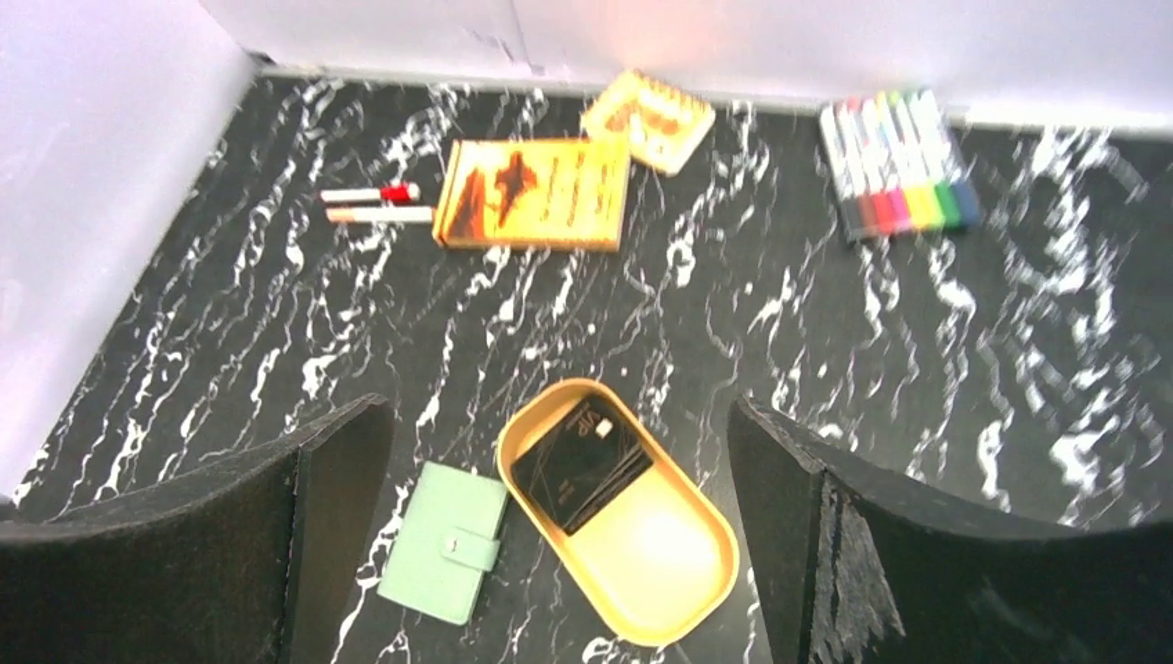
The distance from the camera to the black credit cards @ column 580, row 462 is 44.2 cm.
The span of the black credit cards @ column 580, row 462 from edge to edge is 8.9 cm.
